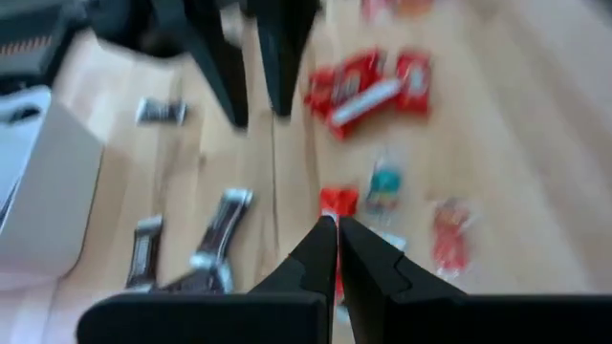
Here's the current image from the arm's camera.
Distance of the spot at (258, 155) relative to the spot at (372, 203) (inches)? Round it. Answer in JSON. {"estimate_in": 5}
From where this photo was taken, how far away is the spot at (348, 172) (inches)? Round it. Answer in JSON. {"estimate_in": 12}
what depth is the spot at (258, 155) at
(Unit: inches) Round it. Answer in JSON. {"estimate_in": 13}
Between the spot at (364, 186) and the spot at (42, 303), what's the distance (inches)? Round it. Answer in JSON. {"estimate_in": 13}
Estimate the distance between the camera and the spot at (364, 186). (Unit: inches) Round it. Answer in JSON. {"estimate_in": 11}
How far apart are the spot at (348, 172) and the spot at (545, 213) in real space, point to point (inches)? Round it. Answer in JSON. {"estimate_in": 6}
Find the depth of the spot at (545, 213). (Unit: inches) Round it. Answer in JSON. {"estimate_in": 9}
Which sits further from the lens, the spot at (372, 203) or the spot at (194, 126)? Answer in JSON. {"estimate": "spot at (194, 126)"}
